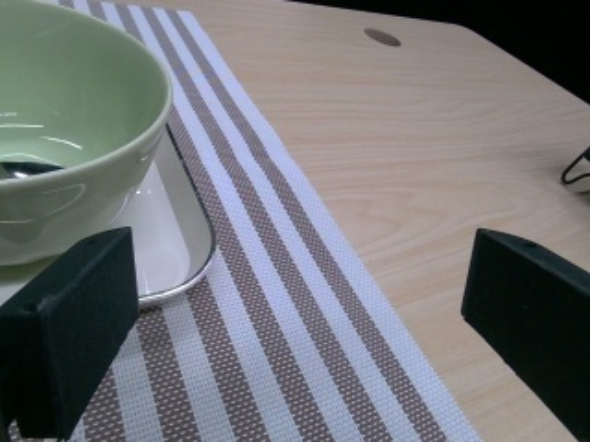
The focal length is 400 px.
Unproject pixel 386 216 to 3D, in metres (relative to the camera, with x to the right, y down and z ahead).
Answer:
(0.055, -0.003, 0.250)

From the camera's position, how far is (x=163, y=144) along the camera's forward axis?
0.696ft

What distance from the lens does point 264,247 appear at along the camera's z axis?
20.0 cm

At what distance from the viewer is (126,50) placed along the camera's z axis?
16.8 cm

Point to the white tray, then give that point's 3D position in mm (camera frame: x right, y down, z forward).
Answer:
[159,229], at (-64, 4, 184)

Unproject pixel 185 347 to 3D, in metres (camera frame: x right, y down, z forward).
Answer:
(-0.042, 0.049, 0.152)

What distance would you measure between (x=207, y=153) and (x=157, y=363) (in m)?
0.133

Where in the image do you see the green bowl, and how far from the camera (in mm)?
[13, 129], 178 mm

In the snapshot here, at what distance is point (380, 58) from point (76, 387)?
0.458 metres

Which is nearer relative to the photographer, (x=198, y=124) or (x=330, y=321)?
(x=330, y=321)

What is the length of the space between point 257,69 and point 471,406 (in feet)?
0.941

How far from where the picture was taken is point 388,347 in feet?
0.597

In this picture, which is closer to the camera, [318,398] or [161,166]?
[318,398]

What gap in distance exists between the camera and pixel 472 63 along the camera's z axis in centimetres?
53.7

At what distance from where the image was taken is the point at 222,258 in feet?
0.614

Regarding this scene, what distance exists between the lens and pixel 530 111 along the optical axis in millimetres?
470

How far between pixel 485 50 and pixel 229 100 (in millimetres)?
477

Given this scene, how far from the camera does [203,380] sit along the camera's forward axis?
0.477 ft
